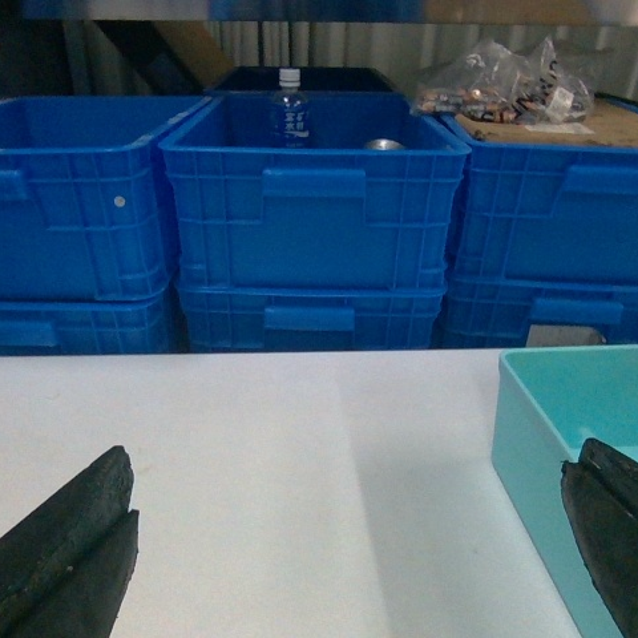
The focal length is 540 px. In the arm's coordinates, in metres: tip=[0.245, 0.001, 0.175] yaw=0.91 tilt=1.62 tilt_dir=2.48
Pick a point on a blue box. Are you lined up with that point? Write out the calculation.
Blue box: at (523, 425)
Spot straight below the gripper: below the image
Gap right in the image ≈ 0.139 m
Gap up in the image ≈ 0.220 m
Image right, in the arm's axes = (cos(yaw), sin(yaw)) = (cos(0.91), sin(0.91)) = (0.614, 0.790)
Image up, in the arm's axes = (-sin(yaw), cos(yaw)) = (-0.790, 0.614)
Move = gap right × image right + gap up × image up = 0.139 × (0.614, 0.790) + 0.220 × (-0.790, 0.614) = (-0.088, 0.245) m
New position = tip + move = (0.245, 0.001) + (-0.088, 0.245) = (0.157, 0.246) m
Length of the move = √((-0.088)² + 0.245²) = 0.260 m
Lined up (within 0.02 m)? 0.260 ≥ 0.02, so no
